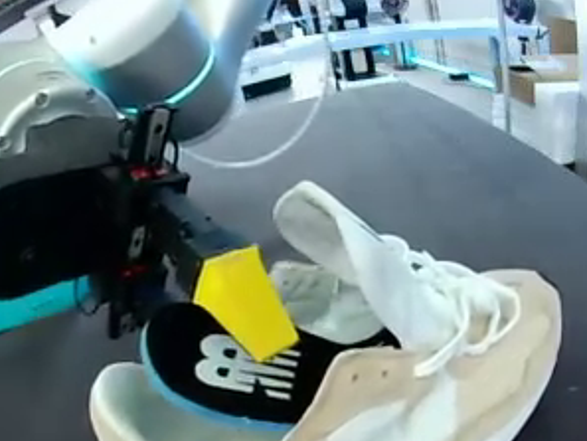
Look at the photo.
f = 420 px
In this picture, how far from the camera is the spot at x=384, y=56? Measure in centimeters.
530.8 cm
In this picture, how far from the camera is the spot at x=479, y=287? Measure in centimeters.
20.1 cm
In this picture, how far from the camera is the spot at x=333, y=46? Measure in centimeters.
219.4 cm
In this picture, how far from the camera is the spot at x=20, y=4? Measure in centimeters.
532.6 cm
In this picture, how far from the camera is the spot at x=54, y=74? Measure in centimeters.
23.6 cm
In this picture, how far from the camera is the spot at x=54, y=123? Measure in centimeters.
21.0 cm
